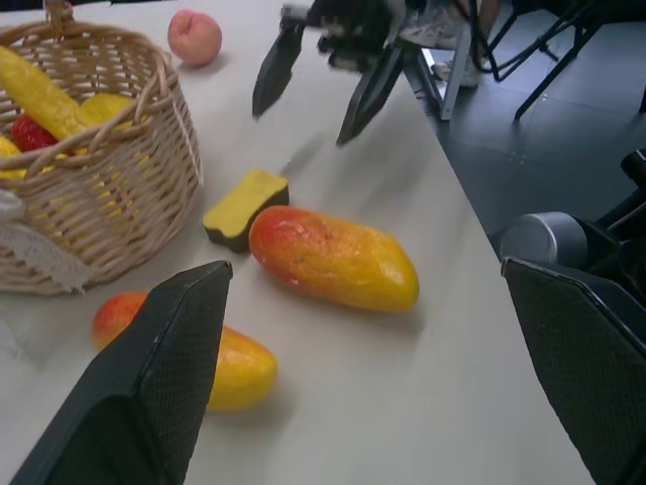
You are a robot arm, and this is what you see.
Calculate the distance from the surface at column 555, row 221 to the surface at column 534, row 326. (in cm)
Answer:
Approx. 37.5 centimeters
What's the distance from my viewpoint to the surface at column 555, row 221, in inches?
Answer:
Approx. 15.9 inches
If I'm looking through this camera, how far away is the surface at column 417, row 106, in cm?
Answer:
Approx. 41.4 centimeters
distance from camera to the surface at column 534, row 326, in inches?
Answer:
Approx. 3.4 inches
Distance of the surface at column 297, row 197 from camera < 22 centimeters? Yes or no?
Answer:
No
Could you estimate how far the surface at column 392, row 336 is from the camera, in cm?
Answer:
Approx. 24.6 centimeters
